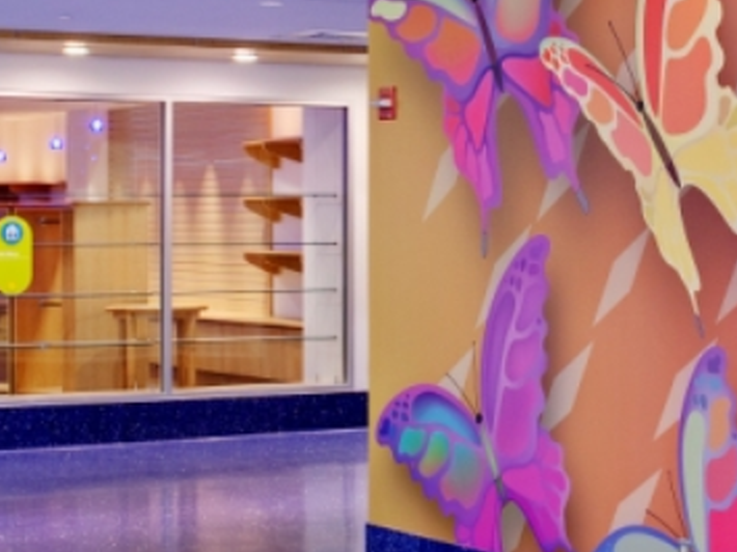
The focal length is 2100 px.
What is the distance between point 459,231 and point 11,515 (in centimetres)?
387

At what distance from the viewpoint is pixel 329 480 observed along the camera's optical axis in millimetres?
11024

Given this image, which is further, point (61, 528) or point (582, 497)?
point (61, 528)

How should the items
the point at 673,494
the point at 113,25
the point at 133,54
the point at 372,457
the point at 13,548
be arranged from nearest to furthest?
the point at 673,494
the point at 372,457
the point at 13,548
the point at 113,25
the point at 133,54

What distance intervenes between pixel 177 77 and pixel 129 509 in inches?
153

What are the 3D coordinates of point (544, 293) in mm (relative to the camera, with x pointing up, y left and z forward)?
(-55, -543, 6467)

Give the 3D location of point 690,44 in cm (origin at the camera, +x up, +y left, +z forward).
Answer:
(65, -90, 582)

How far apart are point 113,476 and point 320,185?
3033 millimetres

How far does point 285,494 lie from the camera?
34.4 feet

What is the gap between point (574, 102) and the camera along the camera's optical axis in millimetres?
6284

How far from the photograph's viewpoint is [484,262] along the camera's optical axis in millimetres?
6732

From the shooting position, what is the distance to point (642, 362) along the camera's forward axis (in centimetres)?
609

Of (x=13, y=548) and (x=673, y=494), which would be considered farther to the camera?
(x=13, y=548)

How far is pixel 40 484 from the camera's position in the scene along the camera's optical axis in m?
11.1

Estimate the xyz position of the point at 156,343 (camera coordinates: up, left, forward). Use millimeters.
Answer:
(-426, 1321, 13550)

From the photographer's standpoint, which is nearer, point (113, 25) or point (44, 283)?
point (113, 25)

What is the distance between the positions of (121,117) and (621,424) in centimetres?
766

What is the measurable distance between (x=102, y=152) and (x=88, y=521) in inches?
166

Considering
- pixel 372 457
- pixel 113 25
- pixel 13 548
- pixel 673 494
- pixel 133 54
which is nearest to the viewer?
pixel 673 494

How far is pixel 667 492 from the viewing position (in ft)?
19.8

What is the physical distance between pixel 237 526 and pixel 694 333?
3964 millimetres

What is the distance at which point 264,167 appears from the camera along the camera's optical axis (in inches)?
543

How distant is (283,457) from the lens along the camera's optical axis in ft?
40.0
